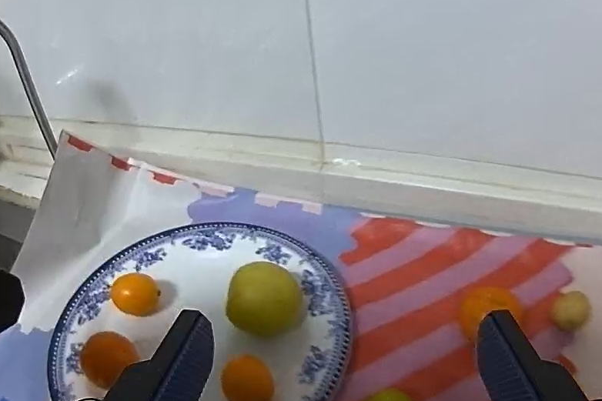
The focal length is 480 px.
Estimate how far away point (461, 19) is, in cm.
29.3
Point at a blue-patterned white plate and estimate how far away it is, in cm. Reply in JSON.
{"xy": [194, 261], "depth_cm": 36.6}
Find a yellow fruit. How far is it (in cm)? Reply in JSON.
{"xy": [570, 309], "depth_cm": 28.3}
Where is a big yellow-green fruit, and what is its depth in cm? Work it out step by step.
Pixel: (262, 295)
Edge pixels: (228, 293), (302, 305)
Size in the image = √((302 − 228)² + (305 − 293)²) = 75 px
True size ≈ 4.8 cm
Depth = focal length × true size ÷ size in the image = 480 × 4.8 ÷ 75 = 30.7 cm
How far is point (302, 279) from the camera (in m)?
0.341
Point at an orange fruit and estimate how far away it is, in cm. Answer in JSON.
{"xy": [245, 375], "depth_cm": 25.8}
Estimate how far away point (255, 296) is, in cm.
28.9
